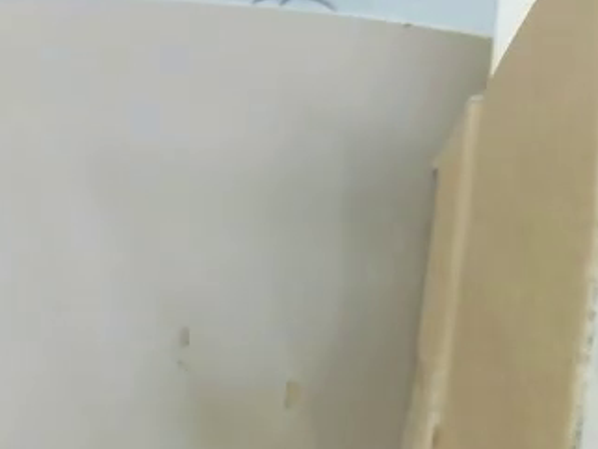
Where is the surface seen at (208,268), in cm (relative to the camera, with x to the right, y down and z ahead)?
(-4.3, 2.0, 31.9)

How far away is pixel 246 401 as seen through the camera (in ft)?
1.022

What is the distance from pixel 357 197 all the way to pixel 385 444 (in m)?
0.118

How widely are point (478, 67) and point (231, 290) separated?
0.538 feet

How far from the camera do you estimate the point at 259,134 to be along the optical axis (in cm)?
32.5

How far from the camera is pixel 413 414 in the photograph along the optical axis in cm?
29.6

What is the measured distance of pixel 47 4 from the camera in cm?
34.0

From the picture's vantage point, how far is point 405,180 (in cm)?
31.9

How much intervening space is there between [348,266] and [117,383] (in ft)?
0.412

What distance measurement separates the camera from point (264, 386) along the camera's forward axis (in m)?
0.312

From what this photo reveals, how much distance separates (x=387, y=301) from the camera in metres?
0.314

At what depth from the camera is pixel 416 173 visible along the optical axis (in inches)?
12.58

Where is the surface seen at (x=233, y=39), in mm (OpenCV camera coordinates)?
(-32, -94, 332)

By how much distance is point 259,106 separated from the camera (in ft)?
1.073

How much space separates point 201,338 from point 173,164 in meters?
0.086

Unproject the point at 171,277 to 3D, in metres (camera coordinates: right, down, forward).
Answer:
(-0.061, 0.025, 0.320)

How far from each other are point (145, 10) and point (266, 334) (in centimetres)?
17.8

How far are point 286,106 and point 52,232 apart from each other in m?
0.132
